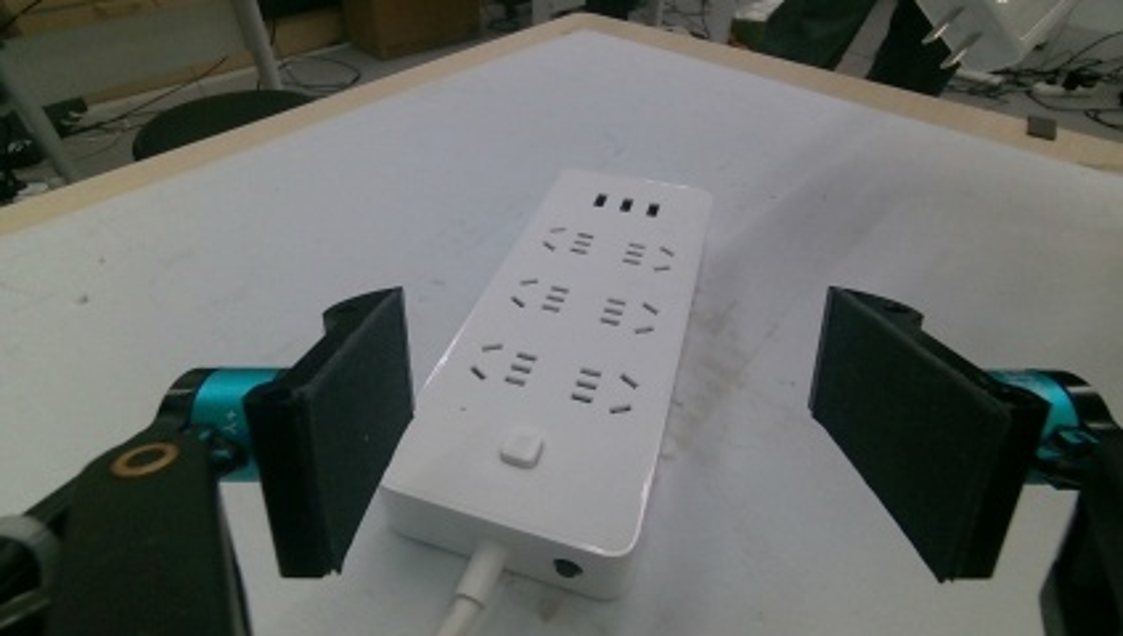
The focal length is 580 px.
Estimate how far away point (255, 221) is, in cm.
33.7
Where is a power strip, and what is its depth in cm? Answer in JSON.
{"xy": [584, 359], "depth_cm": 21.9}
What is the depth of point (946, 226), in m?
0.348
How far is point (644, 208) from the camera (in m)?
0.300
